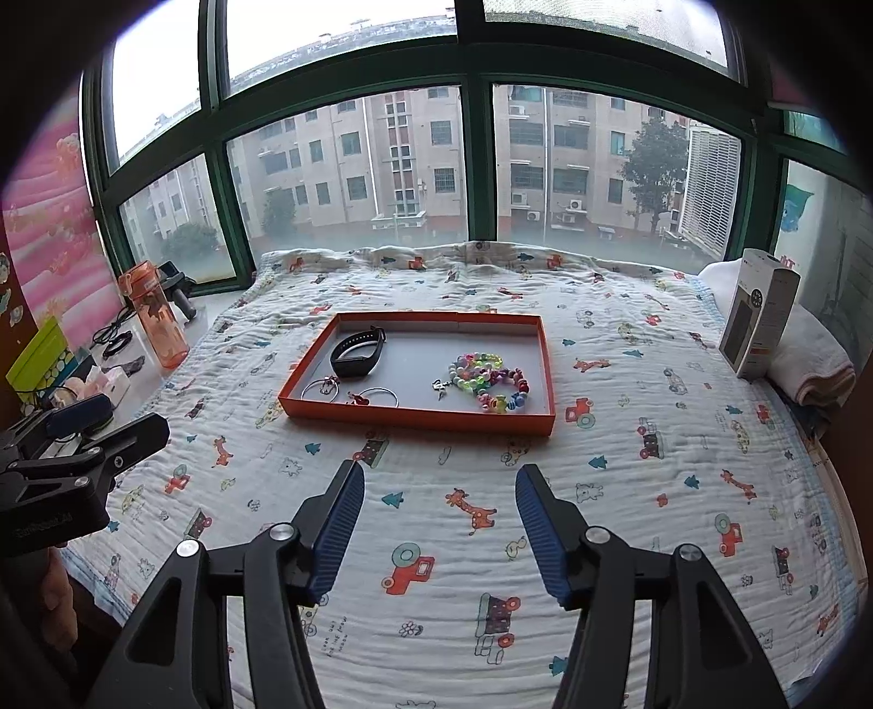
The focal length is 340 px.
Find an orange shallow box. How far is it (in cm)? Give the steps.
Pixel: (423, 343)
Edges: (298, 363), (550, 376)
Size in pixels = √((550 - 298)² + (376 - 363)²) = 252 px
Real size ≈ 31.4 cm
Depth = focal length · real size / size in pixels = 340 · 31.4 / 252 = 42.4 cm
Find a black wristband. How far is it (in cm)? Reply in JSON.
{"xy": [353, 367], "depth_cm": 40.9}
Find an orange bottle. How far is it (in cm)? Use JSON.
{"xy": [174, 355], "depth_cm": 50.2}
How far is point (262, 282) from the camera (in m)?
0.652
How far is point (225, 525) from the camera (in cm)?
25.5
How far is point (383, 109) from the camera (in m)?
0.495
